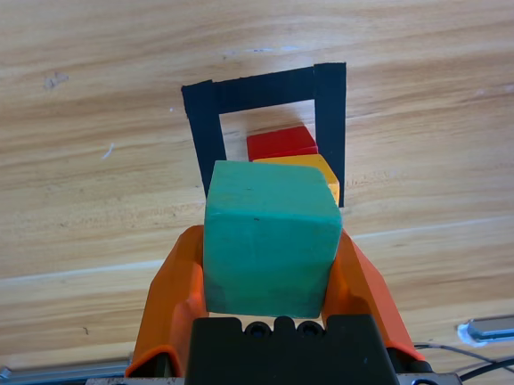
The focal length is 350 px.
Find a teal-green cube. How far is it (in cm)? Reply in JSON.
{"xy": [273, 222], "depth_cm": 10.1}
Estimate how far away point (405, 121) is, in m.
0.232
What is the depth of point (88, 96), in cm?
22.0
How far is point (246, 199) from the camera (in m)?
0.105
